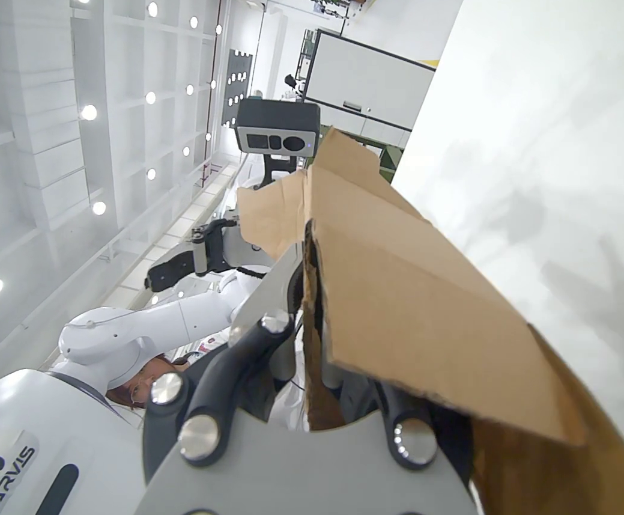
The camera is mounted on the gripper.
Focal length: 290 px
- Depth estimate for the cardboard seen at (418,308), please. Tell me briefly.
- Depth: 0.08m.
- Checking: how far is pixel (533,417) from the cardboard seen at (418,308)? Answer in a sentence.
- That's roughly 0.04m.
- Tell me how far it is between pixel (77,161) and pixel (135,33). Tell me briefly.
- About 2.12m.
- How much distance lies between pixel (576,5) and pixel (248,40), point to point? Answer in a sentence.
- They're about 6.74m apart.
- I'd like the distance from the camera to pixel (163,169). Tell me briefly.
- Looks like 5.58m.
